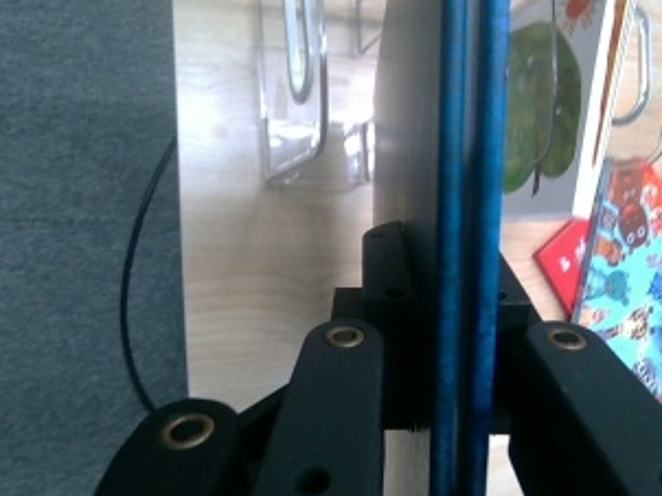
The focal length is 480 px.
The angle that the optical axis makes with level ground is 73°.
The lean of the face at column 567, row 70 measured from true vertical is 7°.
